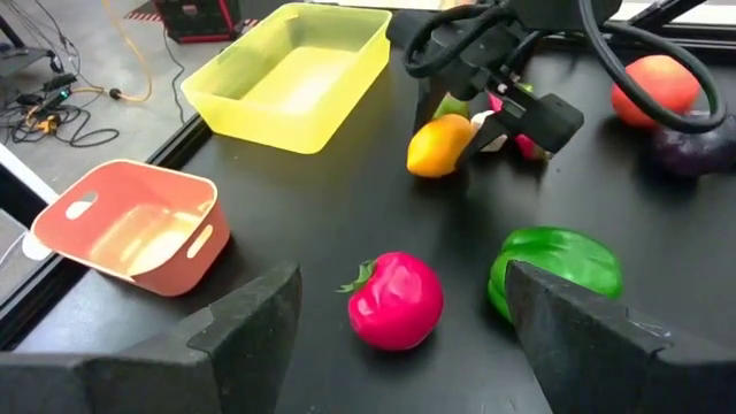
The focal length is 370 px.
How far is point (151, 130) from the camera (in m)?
1.98
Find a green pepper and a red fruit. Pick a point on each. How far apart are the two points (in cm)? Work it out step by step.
Green pepper: pixel (564, 252), depth ≈ 24.8 cm
Red fruit: pixel (397, 299), depth ≈ 24.4 cm
Gap across the image ≈ 11.6 cm
Depth gap = 24.8 − 24.4 = 0.4 cm
Distance = √(gap across the image² + depth gap²) = √(11.6² + 0.4²) = 11.6 cm
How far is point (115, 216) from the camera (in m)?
0.38
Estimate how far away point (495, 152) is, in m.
0.41
